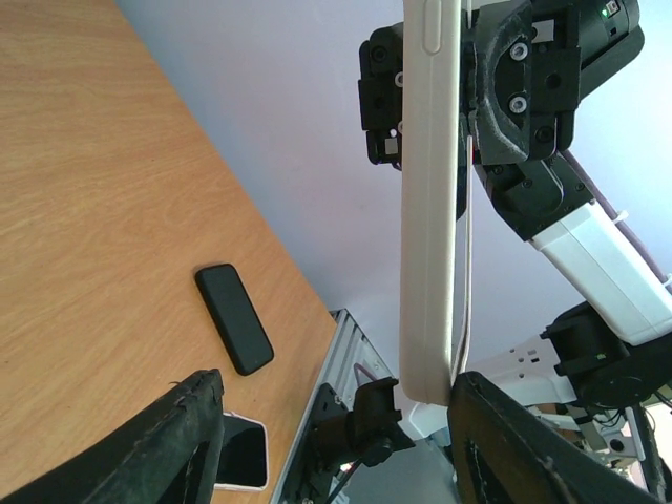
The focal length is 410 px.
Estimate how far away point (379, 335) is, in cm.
86.2
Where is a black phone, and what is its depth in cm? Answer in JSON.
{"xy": [238, 326], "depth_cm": 54.1}
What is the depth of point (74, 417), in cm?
33.9
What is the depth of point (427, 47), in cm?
9.4
